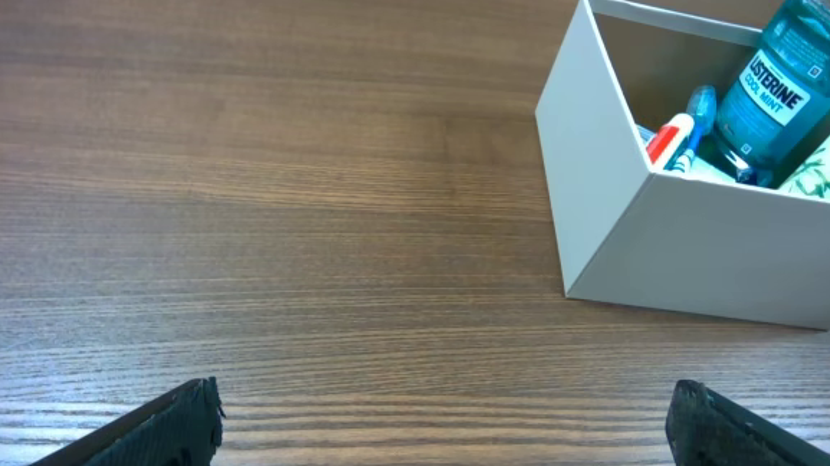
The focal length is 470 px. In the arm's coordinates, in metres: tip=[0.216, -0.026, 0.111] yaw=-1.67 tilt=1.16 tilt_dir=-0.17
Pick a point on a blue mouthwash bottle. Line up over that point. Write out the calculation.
Blue mouthwash bottle: pixel (822, 55)
Going straight down, the gripper lands: below the image
Offset right in the image ≈ 0.232 m
Offset up in the image ≈ 0.234 m
Image right, in the arm's axes = (cos(yaw), sin(yaw)) = (cos(-1.67), sin(-1.67)) = (-0.099, -0.995)
Image up, in the arm's axes = (-sin(yaw), cos(yaw)) = (0.995, -0.099)
Move = offset right * image right + offset up * image up = 0.232 * (-0.099, -0.995) + 0.234 * (0.995, -0.099) = (0.210, -0.254) m
Target = tip + move = (0.216, -0.026) + (0.210, -0.254) = (0.426, -0.280) m
Length of the move = sqrt(0.210^2 + (-0.254)^2) = 0.330 m
Lined up before the move (within 0.02 m)? 0.330 >= 0.02, so no
